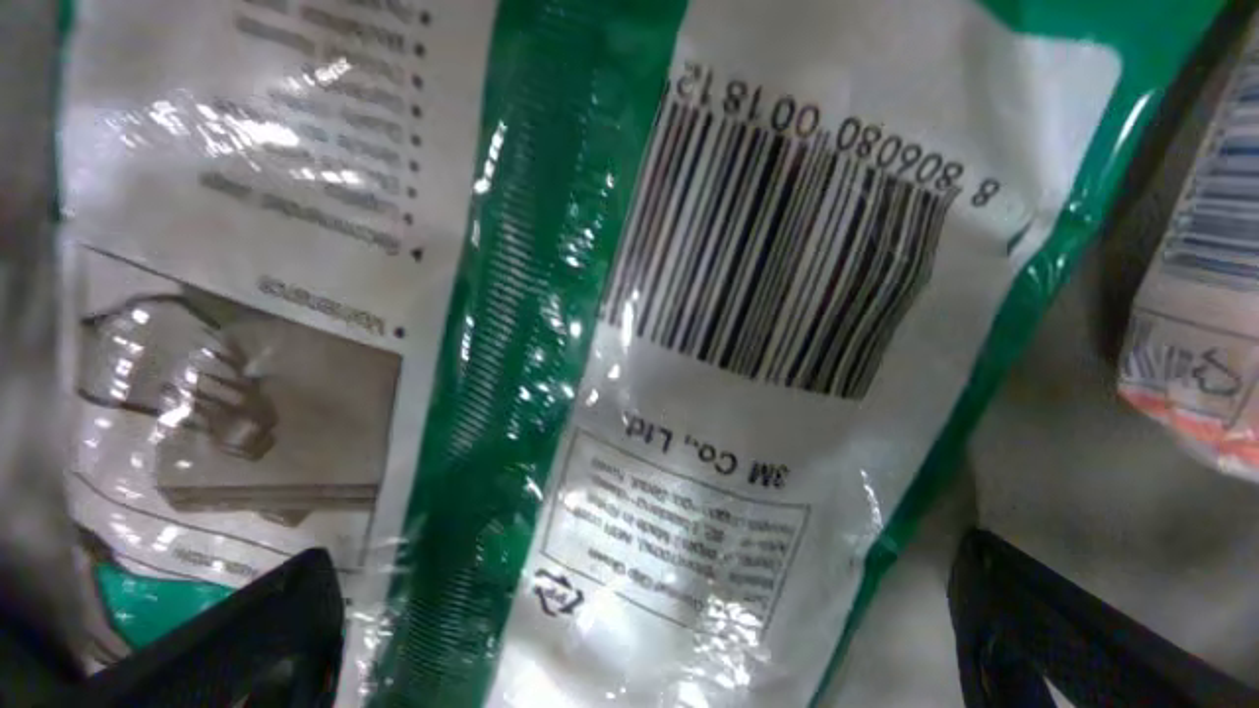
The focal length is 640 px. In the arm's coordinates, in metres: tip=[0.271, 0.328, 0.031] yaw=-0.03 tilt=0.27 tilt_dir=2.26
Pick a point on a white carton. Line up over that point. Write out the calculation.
White carton: at (1200, 354)
Where the gripper would land: (626, 583)
Gap right in the image ≈ 0.065 m
Gap up in the image ≈ 0.039 m
Image right, in the arm's axes = (cos(yaw), sin(yaw)) = (cos(-0.03), sin(-0.03)) = (1.000, -0.030)
Image up, in the arm's axes = (-sin(yaw), cos(yaw)) = (0.030, 1.000)
Move = gap right · image right + gap up · image up = 0.065 · (1.000, -0.030) + 0.039 · (0.030, 1.000) = (0.066, 0.037) m
Target = tip + move = (0.271, 0.328) + (0.066, 0.037) = (0.337, 0.365) m
Distance to move = √(0.066² + 0.037²) = 0.076 m
Already lined up (within 0.02 m)? 0.076 ≥ 0.02, so no
